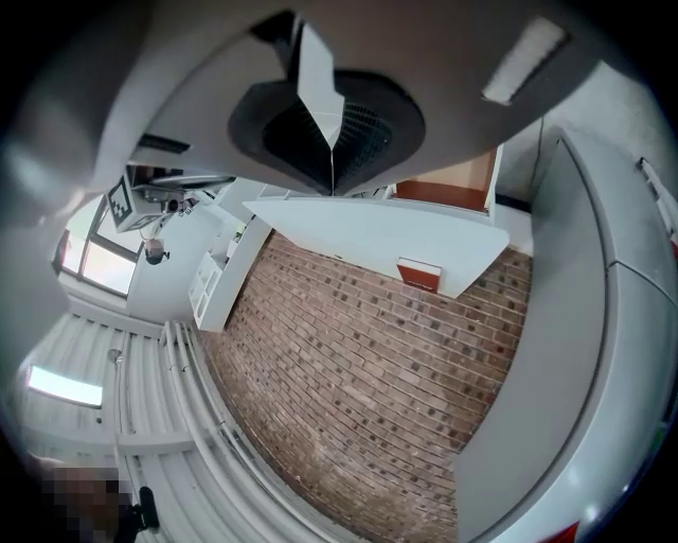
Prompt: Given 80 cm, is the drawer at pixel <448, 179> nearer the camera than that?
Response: Yes

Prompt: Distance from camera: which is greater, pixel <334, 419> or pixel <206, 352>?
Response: Pixel <206, 352>

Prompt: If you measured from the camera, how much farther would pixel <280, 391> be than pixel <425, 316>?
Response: 24.3 cm

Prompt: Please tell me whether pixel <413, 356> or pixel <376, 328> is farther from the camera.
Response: Pixel <376, 328>

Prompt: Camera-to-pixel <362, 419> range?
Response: 72.9 cm

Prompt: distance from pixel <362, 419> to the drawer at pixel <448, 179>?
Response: 122.1 cm

